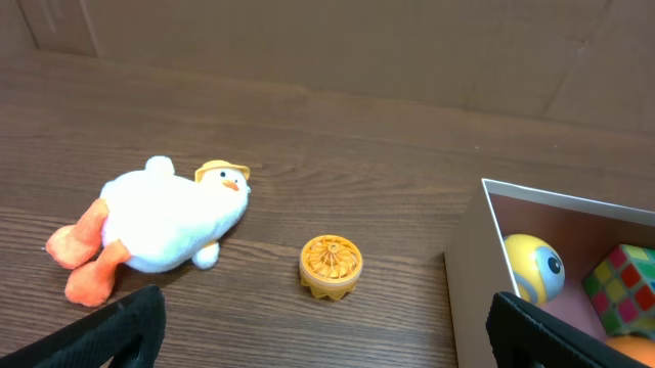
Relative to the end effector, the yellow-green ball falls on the right.
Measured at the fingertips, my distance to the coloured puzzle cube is 300 millimetres.
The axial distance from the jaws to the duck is 131 millimetres.
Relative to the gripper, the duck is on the left.
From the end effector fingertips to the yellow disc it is 182 millimetres.
